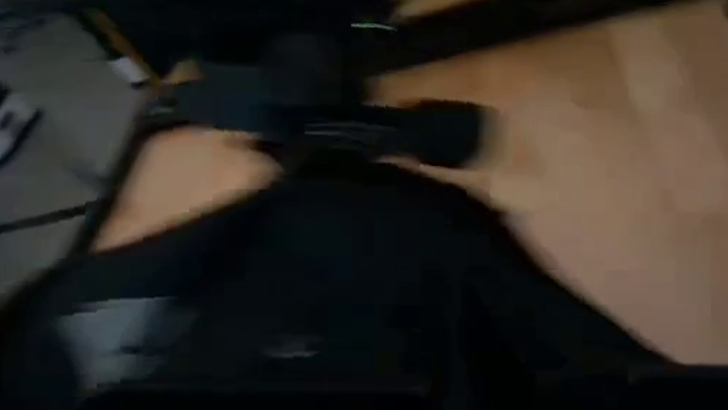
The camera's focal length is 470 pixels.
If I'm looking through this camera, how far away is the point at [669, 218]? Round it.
The camera is 0.33 meters from the point at [669, 218].
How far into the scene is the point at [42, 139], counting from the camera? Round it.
It's roughly 2.97 meters from the lens.
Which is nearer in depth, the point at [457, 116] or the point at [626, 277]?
The closer one is the point at [457, 116].
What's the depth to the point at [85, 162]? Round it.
The camera is 2.60 meters from the point at [85, 162].
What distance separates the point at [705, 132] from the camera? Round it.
Its depth is about 0.35 meters.
